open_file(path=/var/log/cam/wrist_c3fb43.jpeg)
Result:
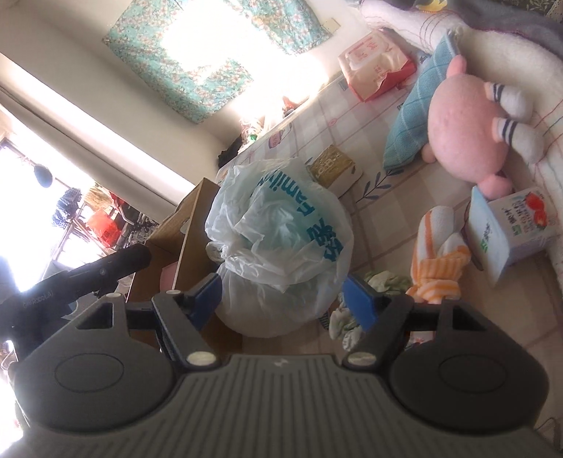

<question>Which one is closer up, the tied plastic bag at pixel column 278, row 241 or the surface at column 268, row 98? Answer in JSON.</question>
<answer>{"value": "tied plastic bag at pixel column 278, row 241"}</answer>
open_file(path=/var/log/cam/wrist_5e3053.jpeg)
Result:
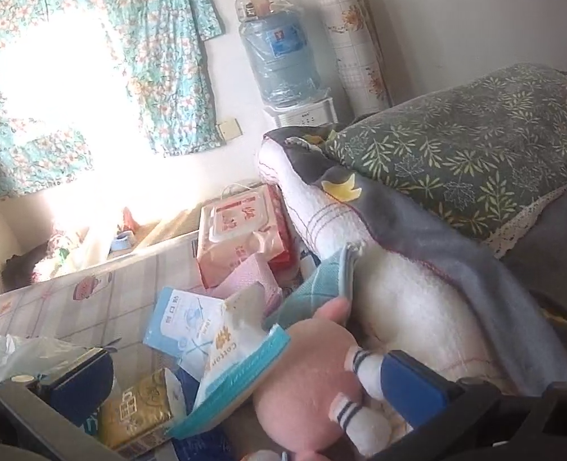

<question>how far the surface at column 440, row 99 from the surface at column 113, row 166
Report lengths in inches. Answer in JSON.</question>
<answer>{"value_in": 65.5}</answer>
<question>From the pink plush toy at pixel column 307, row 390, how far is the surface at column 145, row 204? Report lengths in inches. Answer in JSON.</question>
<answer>{"value_in": 73.3}</answer>
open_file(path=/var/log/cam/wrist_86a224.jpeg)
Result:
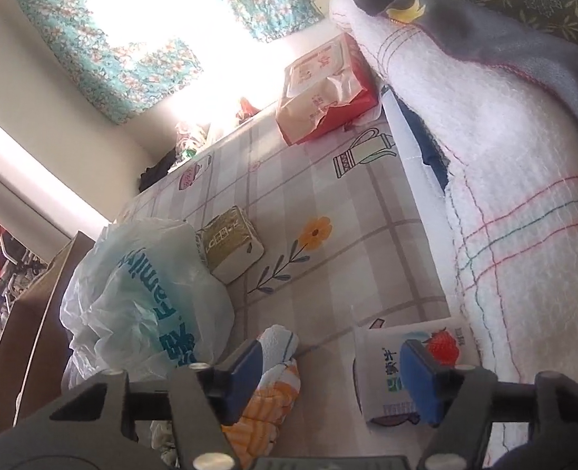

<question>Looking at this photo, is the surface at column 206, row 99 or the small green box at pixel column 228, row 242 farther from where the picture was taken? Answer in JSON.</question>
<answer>{"value": "surface at column 206, row 99"}</answer>
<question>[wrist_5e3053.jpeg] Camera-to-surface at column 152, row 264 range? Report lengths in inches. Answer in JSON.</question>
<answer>{"value_in": 25.2}</answer>
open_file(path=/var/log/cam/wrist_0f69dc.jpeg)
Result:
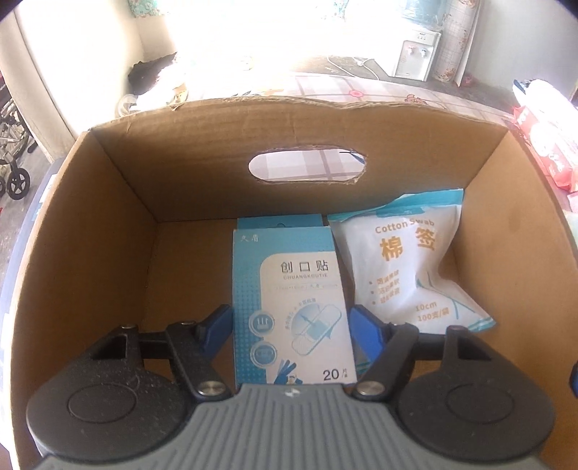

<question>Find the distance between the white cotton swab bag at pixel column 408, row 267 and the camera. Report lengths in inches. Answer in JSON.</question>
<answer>{"value_in": 6.3}</answer>
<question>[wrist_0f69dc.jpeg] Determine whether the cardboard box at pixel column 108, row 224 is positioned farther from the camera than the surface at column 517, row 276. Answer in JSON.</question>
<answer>{"value": true}</answer>
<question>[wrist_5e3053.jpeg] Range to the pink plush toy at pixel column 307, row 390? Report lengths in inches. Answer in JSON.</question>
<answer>{"value_in": 10.6}</answer>
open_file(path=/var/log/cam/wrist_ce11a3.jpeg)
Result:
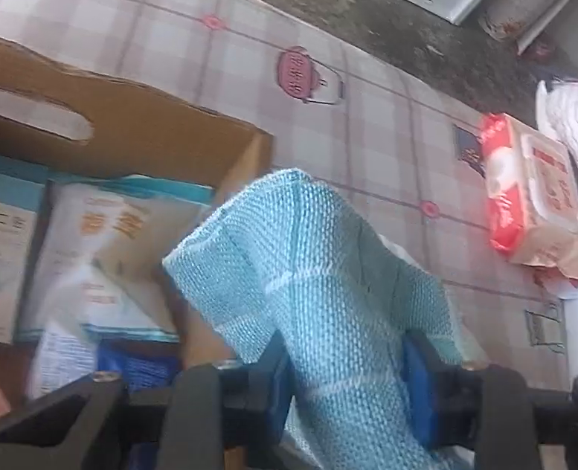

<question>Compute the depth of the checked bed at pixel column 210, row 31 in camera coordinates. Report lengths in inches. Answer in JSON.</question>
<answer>{"value_in": 19.9}</answer>
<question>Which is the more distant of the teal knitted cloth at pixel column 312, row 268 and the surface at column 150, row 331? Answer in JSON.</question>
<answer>{"value": "surface at column 150, row 331"}</answer>
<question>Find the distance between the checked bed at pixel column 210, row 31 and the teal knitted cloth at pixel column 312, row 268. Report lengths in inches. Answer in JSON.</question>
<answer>{"value_in": 16.8}</answer>
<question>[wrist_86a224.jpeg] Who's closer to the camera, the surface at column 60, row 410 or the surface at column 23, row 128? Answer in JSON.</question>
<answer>{"value": "surface at column 60, row 410"}</answer>
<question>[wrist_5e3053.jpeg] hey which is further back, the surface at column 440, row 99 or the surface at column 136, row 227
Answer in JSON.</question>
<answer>{"value": "surface at column 136, row 227"}</answer>
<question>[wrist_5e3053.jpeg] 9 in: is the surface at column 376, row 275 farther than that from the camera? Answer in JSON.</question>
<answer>{"value": true}</answer>
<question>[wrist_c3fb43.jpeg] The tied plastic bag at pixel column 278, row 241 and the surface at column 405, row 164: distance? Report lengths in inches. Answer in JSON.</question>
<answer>{"value_in": 6.9}</answer>
